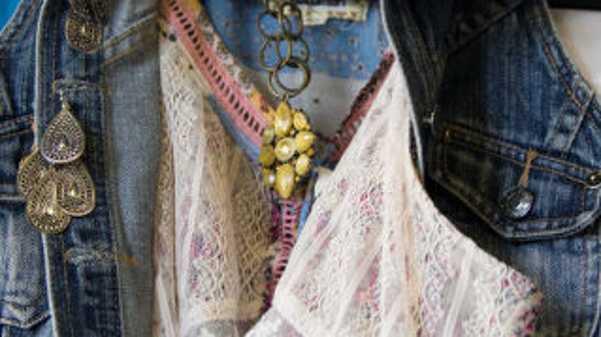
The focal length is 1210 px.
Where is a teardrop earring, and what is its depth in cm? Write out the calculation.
Position in the image: (57, 176)
Edges: (51, 232), (64, 102)
Apparent size = √((64 - 51)² + (232 - 102)²) = 131 px
Physical size ≈ 6.2 cm
Distance from the camera = focal length × physical size / apparent size = 1210 × 6.2 / 131 = 57.3 cm
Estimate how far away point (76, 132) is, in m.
0.583
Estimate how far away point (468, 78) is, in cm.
62.3
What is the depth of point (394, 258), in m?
0.539
